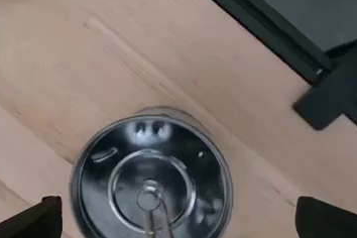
Prompt: How far away is the silvery candle stick holder @ (151, 205) from the hand's fingertips?
Response: 2 inches

